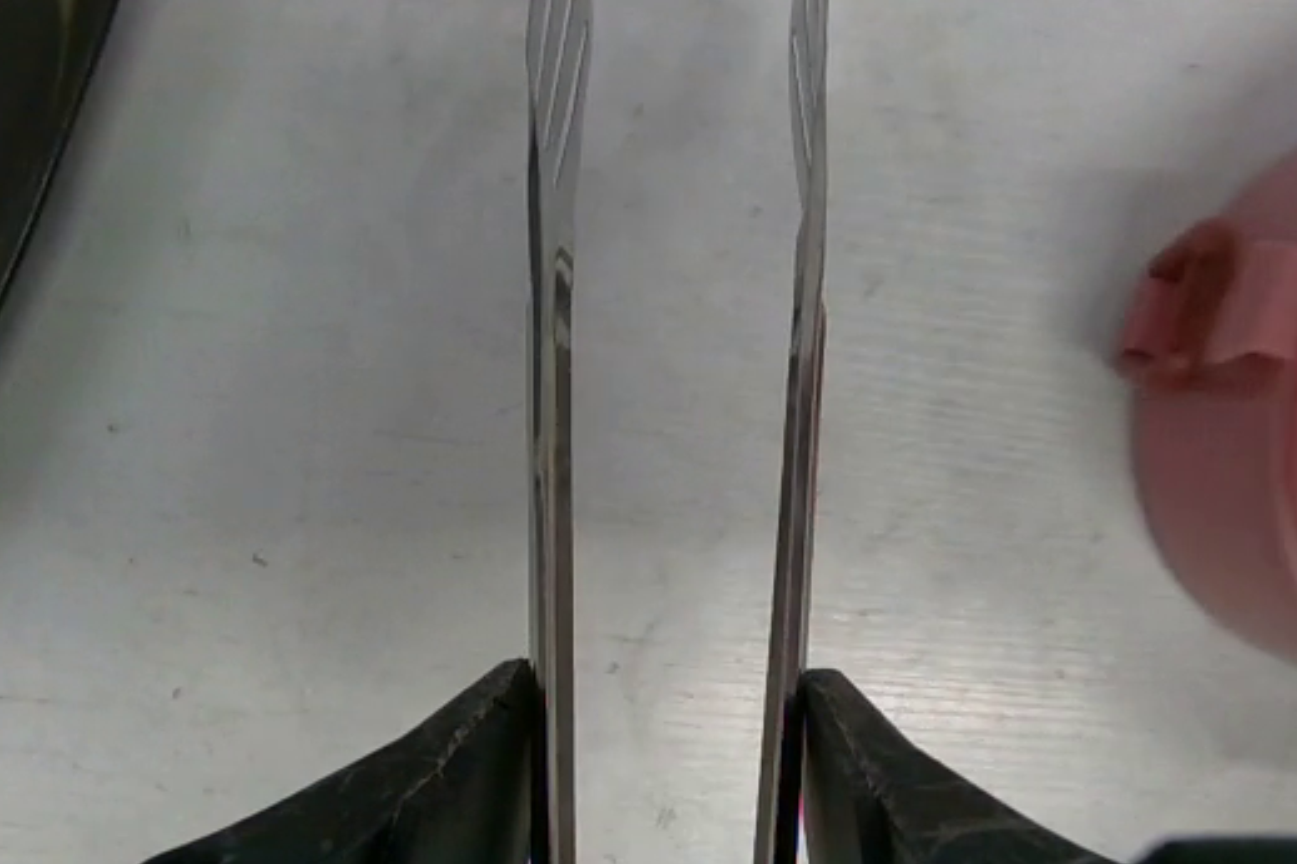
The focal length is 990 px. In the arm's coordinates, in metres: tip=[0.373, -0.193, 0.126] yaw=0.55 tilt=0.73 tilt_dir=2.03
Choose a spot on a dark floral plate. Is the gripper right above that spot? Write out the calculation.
Dark floral plate: at (13, 36)
Spot straight below the gripper: (652, 577)
Offset right in the image: about -0.139 m
Offset up in the image: about 0.124 m
Image right, in the arm's axes = (cos(yaw), sin(yaw)) = (cos(0.55), sin(0.55)) = (0.853, 0.523)
Image up, in the arm's axes = (-sin(yaw), cos(yaw)) = (-0.523, 0.853)
Move = offset right * image right + offset up * image up = -0.139 * (0.853, 0.523) + 0.124 * (-0.523, 0.853) = (-0.183, 0.033) m
Goal = tip + move = (0.373, -0.193) + (-0.183, 0.033) = (0.190, -0.160) m
Distance to move = sqrt((-0.183)^2 + 0.033^2) = 0.186 m
Lined up (within 0.02 m)? 0.186 >= 0.02, so no
